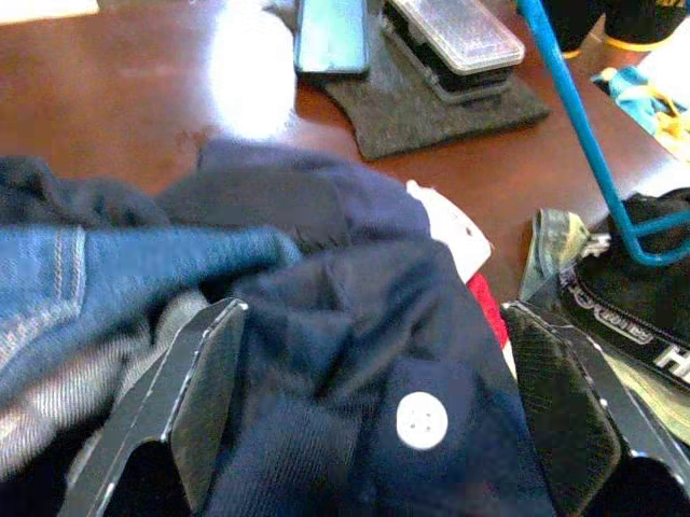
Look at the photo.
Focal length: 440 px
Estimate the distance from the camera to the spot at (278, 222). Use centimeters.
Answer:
17.2
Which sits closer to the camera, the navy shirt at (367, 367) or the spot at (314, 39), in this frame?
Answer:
navy shirt at (367, 367)
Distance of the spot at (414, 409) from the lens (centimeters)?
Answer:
10.8
